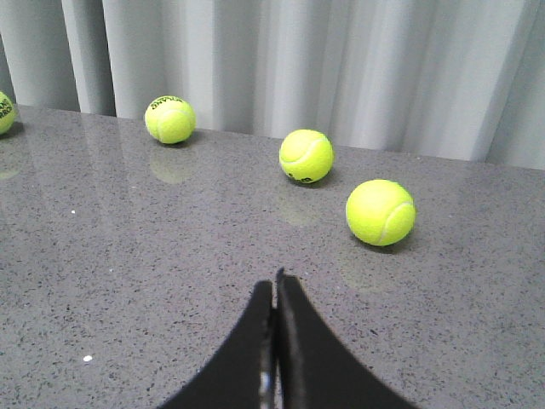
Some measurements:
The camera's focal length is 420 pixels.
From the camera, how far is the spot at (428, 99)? Somewhere near 0.631m.
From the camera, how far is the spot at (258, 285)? Somewhere near 0.107m.
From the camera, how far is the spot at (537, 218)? Somewhere near 0.493m.
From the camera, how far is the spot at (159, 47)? Somewhere near 0.645m.
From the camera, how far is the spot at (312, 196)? Somewhere near 0.506m.
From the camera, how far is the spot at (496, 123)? Somewhere near 0.632m.
